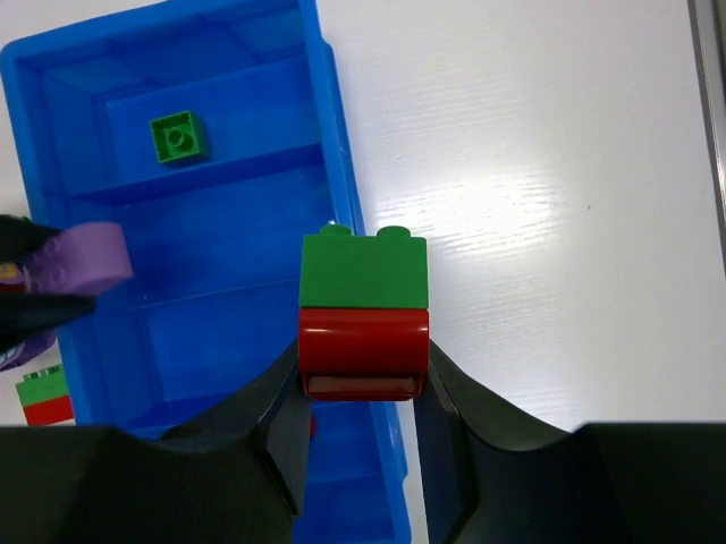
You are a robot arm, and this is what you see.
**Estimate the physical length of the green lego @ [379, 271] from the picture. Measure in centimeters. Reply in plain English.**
The real-world length of the green lego @ [379, 271] comes to approximately 3.1 centimeters.

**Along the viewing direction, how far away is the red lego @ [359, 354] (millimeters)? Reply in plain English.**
The depth of the red lego @ [359, 354] is 107 millimeters.

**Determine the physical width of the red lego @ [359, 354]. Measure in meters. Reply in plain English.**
The red lego @ [359, 354] is approximately 0.031 meters in width.

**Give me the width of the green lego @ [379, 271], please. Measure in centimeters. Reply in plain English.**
Width-wise, the green lego @ [379, 271] comes in at 1.8 centimeters.

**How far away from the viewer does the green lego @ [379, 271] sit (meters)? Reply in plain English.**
From the lens, the green lego @ [379, 271] is about 0.109 meters away.

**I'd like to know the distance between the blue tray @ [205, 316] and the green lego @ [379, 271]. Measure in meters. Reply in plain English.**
As the crow flies, the blue tray @ [205, 316] to the green lego @ [379, 271] is 0.275 meters.

